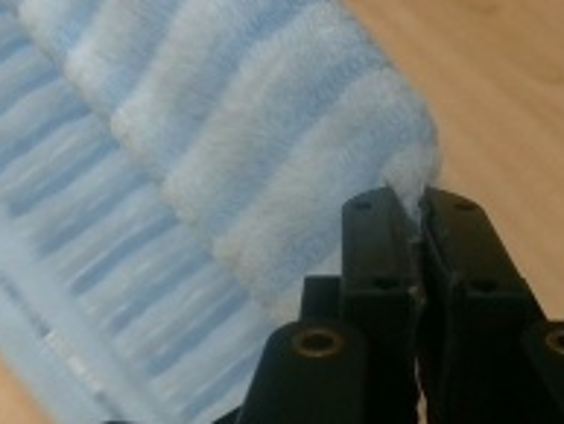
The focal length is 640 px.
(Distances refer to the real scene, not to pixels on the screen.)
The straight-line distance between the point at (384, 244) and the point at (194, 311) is 12.9 cm.
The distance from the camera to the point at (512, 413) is 7.7 cm.
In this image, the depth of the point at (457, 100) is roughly 24.9 cm.
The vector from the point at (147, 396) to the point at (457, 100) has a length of 15.9 cm.
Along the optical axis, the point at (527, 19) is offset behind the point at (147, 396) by 6.2 cm.
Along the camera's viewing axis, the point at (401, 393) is 8.1 cm out.
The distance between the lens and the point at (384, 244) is 9.1 cm.
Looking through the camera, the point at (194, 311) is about 21.0 cm away.
